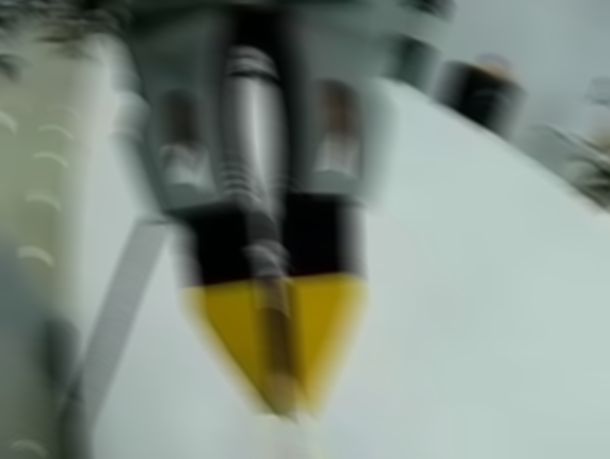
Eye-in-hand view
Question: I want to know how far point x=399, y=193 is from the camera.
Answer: 689 millimeters

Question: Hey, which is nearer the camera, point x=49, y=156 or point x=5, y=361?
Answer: point x=5, y=361

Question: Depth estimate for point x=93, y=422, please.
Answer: 241 millimeters

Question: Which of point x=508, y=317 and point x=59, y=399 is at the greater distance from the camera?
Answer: point x=508, y=317

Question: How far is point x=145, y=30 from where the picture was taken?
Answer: 110 millimeters

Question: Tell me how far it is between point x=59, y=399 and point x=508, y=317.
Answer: 460 millimeters

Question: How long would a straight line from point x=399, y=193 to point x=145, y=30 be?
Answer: 611 millimeters

